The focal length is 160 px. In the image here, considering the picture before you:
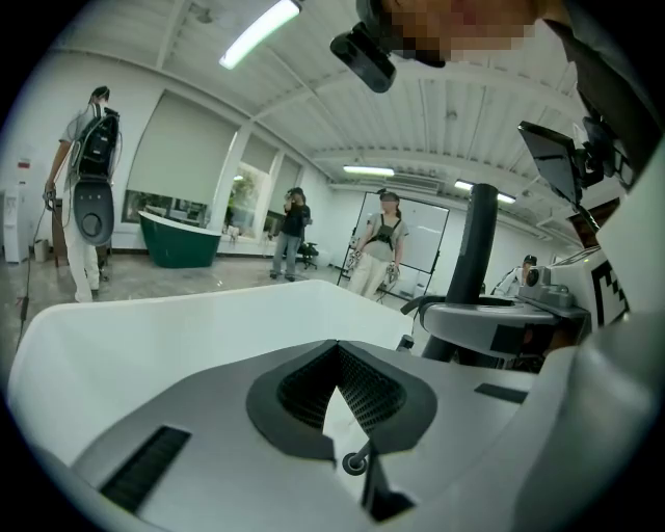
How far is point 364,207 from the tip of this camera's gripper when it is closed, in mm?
2251

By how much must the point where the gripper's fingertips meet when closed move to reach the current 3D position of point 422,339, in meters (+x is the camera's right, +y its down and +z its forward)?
(1.130, 0.940, 1.639)

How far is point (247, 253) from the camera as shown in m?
3.19

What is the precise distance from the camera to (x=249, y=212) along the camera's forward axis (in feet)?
10.19

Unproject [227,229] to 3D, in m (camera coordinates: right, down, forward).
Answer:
(-2.118, -0.661, 2.721)

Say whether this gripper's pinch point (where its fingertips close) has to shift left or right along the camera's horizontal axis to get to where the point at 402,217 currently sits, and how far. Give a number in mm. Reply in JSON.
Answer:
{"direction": "right", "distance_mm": 922}

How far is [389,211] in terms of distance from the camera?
60.64 inches

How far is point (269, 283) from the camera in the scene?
90.78 inches

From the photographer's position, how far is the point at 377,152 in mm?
2651

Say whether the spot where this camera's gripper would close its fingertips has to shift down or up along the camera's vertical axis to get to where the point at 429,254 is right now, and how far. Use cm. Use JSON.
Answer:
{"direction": "up", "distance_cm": 16.2}

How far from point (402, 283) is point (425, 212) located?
2.17 metres

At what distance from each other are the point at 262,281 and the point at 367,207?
191.9cm

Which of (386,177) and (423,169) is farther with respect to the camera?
(386,177)

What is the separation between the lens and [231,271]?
7.242 feet

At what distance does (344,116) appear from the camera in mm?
1990

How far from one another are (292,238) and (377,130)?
92.06 inches

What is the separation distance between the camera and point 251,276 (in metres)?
2.29

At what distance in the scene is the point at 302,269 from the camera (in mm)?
3556

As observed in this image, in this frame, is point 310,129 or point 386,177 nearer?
point 310,129

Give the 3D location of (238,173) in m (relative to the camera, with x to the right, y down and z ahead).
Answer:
(-1.869, -1.753, 2.544)

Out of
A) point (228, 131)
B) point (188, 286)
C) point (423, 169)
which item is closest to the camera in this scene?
point (188, 286)

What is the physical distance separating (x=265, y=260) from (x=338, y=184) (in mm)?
2890

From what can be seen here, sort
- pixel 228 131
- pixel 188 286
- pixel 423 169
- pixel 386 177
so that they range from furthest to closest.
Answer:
pixel 386 177, pixel 423 169, pixel 228 131, pixel 188 286

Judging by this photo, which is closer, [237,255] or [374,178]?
[237,255]

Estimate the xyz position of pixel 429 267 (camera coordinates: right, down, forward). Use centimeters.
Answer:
(123.5, 6.6, 184.4)

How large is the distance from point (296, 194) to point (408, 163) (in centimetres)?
217.0

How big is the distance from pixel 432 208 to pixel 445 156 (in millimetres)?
1295
